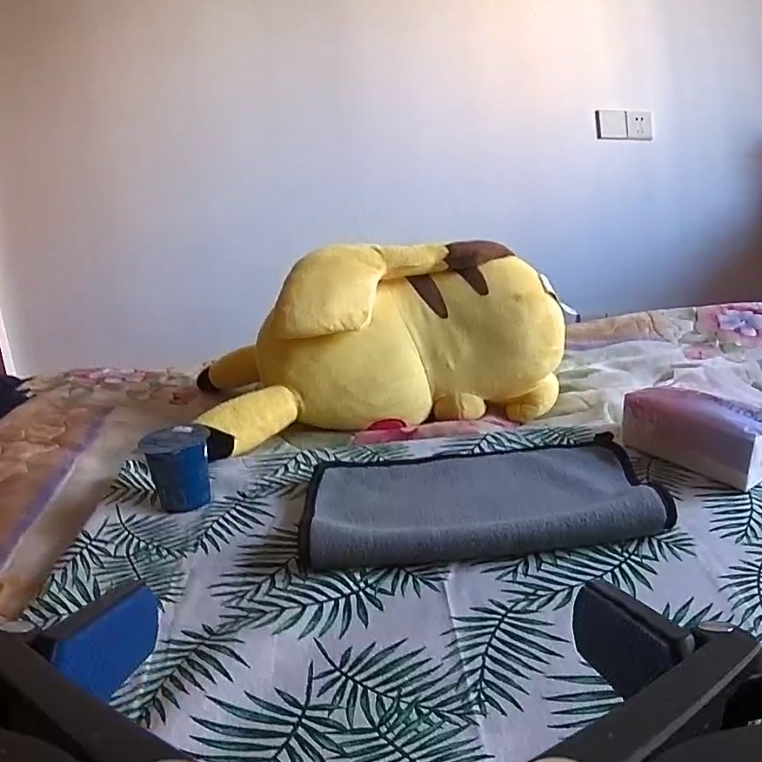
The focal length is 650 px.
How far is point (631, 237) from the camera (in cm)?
168.4
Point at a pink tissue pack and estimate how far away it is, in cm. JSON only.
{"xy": [733, 444], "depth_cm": 51.0}
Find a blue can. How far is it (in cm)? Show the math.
Pixel: (177, 451)
Opposite edges: (174, 426), (175, 512)
Apparent span = √((175 − 174)² + (512 − 426)²) = 86 px
Physical span ≈ 7.9 cm
Distance from the camera = focal length × physical span / apparent span = 650 × 7.9 / 86 = 59.7 cm
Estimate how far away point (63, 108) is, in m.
1.529
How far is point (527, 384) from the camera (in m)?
0.776
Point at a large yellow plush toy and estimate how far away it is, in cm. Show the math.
Pixel: (443, 330)
Opposite edges: (366, 245), (386, 418)
Apparent span = √((386 − 366)² + (418 − 245)²) = 174 px
Physical span ≈ 21.1 cm
Distance from the camera = focal length × physical span / apparent span = 650 × 21.1 / 174 = 78.8 cm
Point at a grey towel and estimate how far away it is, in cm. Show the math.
Pixel: (472, 507)
Opposite edges: (302, 521), (657, 486)
Apparent span = √((657 − 302)² + (521 − 486)²) = 357 px
Physical span ≈ 27.9 cm
Distance from the camera = focal length × physical span / apparent span = 650 × 27.9 / 357 = 50.8 cm
